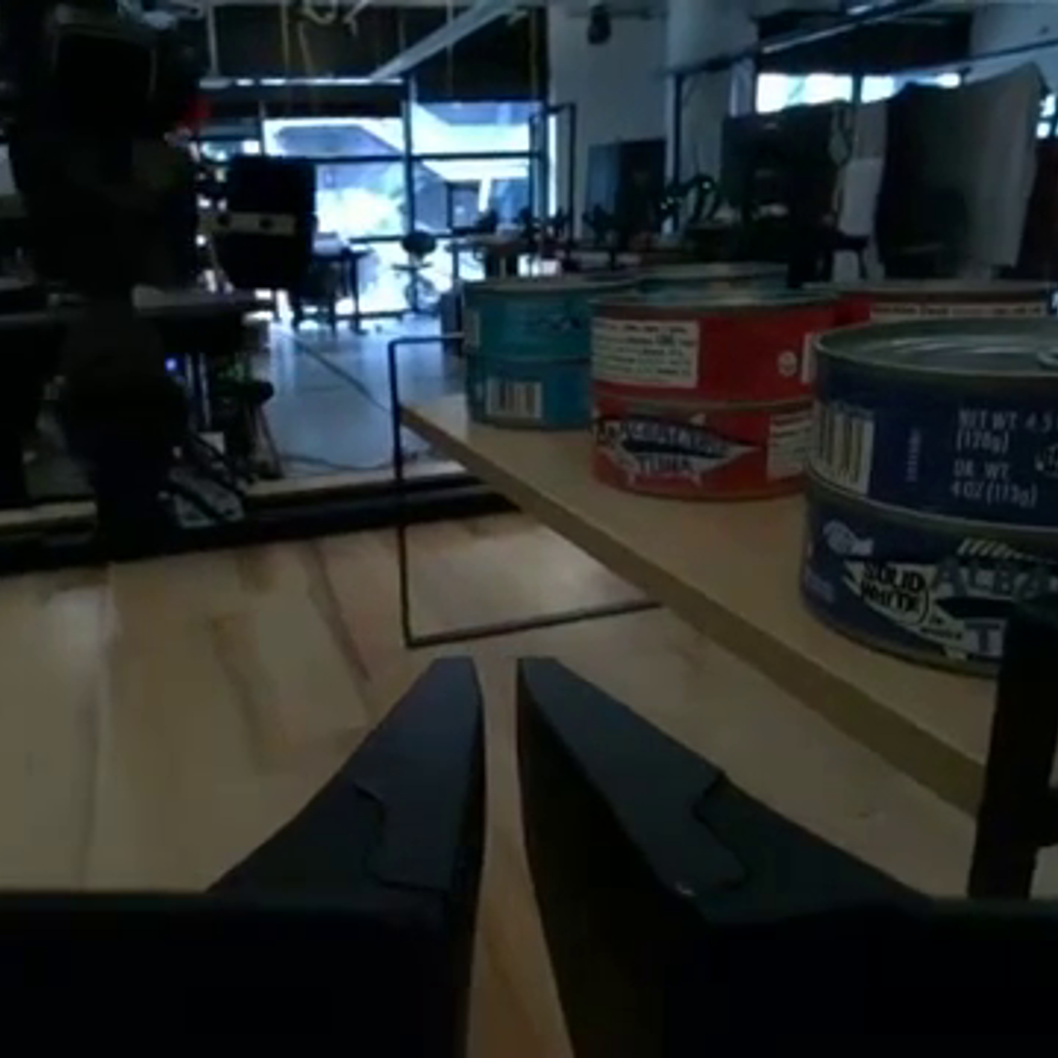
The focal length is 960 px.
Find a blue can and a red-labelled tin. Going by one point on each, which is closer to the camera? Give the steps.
Blue can: at (918, 583), depth ≈ 19.6 cm
Red-labelled tin: at (677, 451), depth ≈ 32.6 cm
Comparison: 19.6 < 32.6
Answer: blue can
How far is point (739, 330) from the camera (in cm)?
31.0
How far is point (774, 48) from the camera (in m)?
4.372
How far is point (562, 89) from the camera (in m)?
4.585
